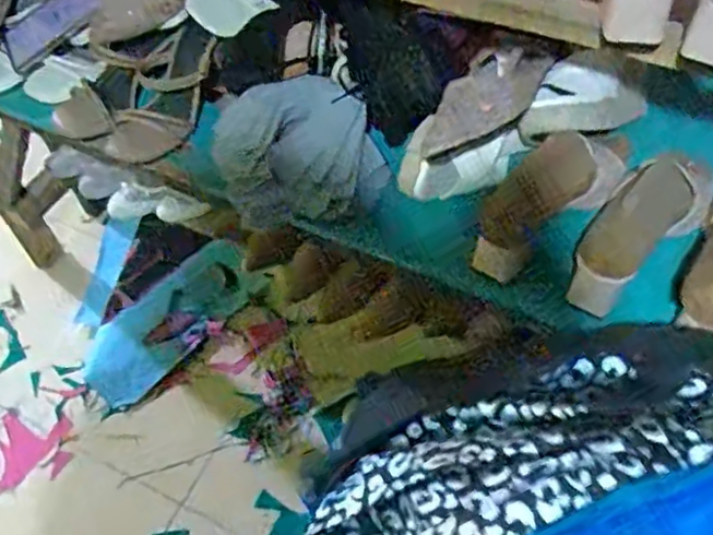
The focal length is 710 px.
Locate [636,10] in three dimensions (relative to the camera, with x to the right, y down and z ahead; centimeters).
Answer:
(21.7, -20.0, 55.4)

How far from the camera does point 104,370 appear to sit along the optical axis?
1.448 meters

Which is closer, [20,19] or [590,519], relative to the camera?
[590,519]

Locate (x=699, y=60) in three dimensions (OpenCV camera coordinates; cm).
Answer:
(26.4, -15.9, 54.8)

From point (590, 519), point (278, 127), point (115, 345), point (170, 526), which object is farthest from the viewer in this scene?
point (115, 345)

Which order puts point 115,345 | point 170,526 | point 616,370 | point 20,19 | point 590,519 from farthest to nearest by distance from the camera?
point 115,345, point 170,526, point 20,19, point 616,370, point 590,519

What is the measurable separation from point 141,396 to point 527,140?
984mm

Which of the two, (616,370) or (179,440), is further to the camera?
(179,440)

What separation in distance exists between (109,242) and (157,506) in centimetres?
60.0

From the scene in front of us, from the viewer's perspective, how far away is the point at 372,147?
2.748 ft

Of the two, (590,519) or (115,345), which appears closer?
(590,519)

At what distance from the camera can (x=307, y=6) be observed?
85.1 centimetres

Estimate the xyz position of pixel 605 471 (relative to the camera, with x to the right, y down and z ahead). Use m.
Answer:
(0.189, 0.155, 0.542)

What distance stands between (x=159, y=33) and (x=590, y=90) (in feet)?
1.765

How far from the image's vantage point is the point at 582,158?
72.1cm

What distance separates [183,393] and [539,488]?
99.9 centimetres

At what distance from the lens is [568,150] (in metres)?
0.714

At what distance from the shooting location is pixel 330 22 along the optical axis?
851mm

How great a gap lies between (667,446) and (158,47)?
2.435ft

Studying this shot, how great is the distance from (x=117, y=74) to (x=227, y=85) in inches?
5.63

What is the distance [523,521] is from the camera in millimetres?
529

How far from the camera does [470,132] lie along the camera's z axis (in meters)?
0.676

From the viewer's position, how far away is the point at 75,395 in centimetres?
142.5
